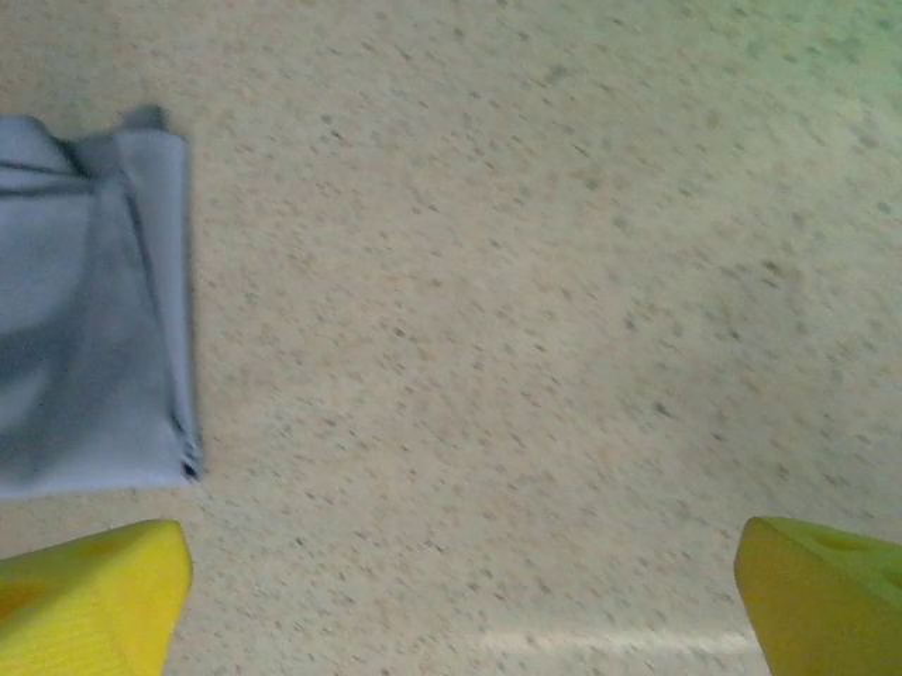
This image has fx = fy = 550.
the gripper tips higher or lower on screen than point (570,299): lower
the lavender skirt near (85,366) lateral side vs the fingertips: left
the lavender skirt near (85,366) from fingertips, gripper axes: left 21.6 cm, down 8.0 cm and forward 20.9 cm
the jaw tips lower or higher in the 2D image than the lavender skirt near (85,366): lower
